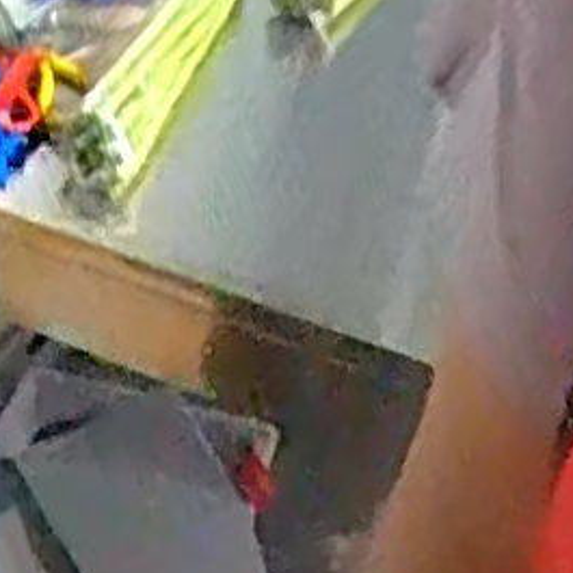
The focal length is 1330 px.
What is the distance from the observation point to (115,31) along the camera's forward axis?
1.029 meters

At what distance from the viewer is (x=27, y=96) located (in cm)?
90.9

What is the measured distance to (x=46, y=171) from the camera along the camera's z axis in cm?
85.5

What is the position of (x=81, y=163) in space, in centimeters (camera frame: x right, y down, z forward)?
(-13.2, -7.9, 84.9)

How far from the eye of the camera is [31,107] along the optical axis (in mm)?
905

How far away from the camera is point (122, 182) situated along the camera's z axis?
2.800ft

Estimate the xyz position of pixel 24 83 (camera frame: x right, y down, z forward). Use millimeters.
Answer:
(-182, -142, 919)

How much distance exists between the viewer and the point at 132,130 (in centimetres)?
85.4

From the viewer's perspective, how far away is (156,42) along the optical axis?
0.935m

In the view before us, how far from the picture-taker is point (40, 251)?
0.840 m

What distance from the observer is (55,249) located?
844 mm
